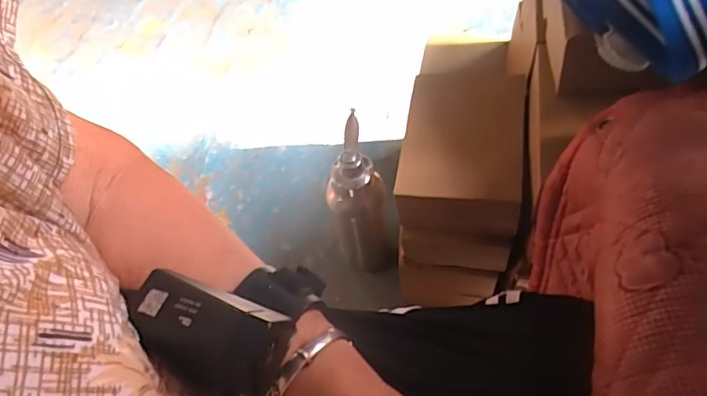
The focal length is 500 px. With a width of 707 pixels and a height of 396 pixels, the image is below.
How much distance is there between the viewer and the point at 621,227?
32.6cm

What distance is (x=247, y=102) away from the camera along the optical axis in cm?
131.2

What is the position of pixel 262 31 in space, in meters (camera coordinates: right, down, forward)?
(-0.223, -0.407, 1.217)

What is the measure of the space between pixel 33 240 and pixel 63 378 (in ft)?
0.20

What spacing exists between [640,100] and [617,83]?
0.191 ft

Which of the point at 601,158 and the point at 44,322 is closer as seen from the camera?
the point at 44,322

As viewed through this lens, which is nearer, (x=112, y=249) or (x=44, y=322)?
(x=44, y=322)

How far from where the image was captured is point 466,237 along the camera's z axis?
1.861 feet

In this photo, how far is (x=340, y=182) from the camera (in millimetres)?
647

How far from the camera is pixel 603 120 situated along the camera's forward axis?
41.0 cm

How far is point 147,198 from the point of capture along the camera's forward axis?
0.27 metres

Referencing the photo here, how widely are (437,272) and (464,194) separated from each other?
173 millimetres

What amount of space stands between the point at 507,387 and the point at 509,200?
8.14 inches

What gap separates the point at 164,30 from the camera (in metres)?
1.27

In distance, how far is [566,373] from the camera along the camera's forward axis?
1.066 feet

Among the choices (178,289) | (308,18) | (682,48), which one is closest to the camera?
(178,289)

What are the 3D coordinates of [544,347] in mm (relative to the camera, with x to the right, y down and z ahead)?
(126, 99, 326)

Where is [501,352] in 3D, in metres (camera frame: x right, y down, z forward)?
(0.100, 0.105, 0.337)

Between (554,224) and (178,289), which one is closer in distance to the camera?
(178,289)

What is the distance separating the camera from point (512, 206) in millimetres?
504

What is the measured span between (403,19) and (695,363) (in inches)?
46.85

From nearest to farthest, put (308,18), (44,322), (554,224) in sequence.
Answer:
(44,322) < (554,224) < (308,18)

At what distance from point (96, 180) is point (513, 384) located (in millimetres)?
291
